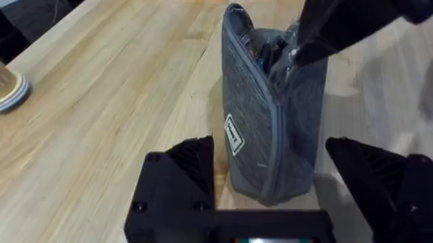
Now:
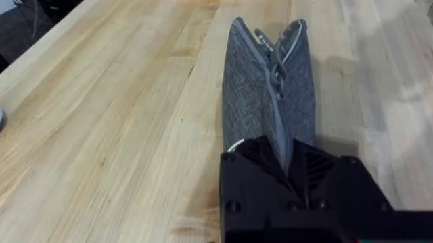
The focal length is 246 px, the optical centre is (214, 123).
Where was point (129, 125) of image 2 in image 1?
[143, 99]
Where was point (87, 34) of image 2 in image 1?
[107, 15]
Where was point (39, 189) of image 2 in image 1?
[60, 150]
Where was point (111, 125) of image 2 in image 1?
[127, 98]
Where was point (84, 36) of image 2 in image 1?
[105, 16]
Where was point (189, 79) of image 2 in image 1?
[201, 60]
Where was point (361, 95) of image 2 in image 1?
[365, 82]
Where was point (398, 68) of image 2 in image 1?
[406, 59]
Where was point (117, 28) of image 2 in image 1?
[135, 11]
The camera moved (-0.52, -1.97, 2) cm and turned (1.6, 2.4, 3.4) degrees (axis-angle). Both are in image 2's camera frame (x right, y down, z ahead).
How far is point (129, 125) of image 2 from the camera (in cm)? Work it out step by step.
Same point in image 1: (143, 99)
Lens distortion: small
Without the rotation = (143, 99) rotated by (-1.6, -2.4, -3.4) degrees = (131, 110)
Disparity in y = 110 - 125 = -15 px
Pixels from centre = 110 - 123 = -13 px
Depth = (focal length · move down - pixels from centre · move ahead) / disparity = (246 · (-1.97) - (-13) · 2) / (-15) = (-484.62 - (-26)) / (-15) = -458.62 / (-15) = 30.6 cm
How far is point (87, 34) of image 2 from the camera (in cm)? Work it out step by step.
Same point in image 1: (107, 15)
Lens distortion: small
Without the rotation = (107, 15) rotated by (-1.6, -2.4, -3.4) degrees = (90, 28)
Disparity in y = 28 - 34 = -6 px, too small to triangulate
Estimated depth ≈ 46.2 cm
